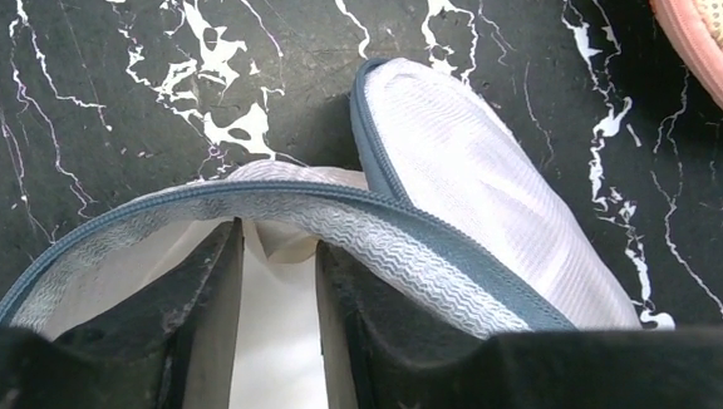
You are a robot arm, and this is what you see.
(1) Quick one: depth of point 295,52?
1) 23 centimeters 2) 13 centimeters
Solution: 1
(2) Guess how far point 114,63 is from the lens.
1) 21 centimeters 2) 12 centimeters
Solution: 1
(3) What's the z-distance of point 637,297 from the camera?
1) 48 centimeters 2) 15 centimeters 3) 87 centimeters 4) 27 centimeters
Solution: 4
